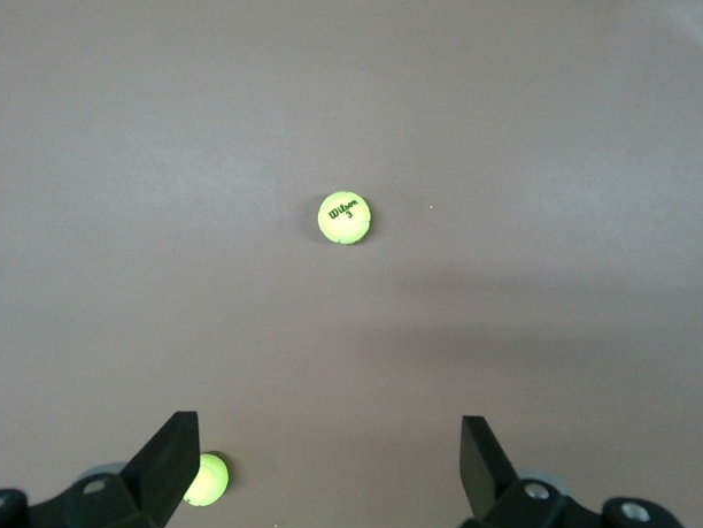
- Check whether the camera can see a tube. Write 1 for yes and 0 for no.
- 0
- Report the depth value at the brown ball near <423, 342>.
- There isn't a brown ball in this view.
- Which is further off, point <323, 423> or the tennis ball near <344, 217>?
- The more distant is point <323, 423>.
